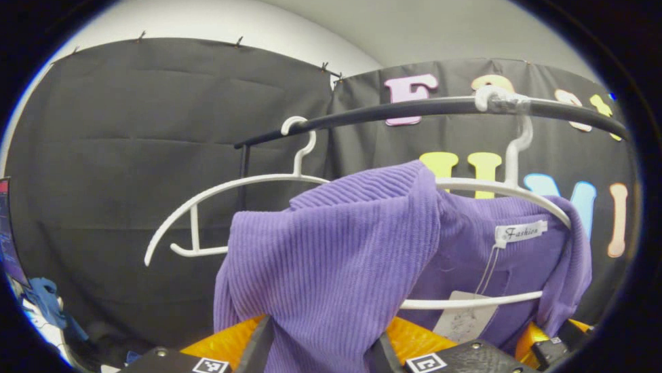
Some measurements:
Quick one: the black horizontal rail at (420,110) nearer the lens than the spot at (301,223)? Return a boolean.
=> False
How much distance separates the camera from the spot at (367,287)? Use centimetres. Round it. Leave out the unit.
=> 9
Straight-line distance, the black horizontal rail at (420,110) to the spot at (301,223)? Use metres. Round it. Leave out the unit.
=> 0.16
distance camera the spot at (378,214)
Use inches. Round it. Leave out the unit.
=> 4
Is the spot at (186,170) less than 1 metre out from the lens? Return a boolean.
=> True
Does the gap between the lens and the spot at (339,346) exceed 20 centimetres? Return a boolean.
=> False
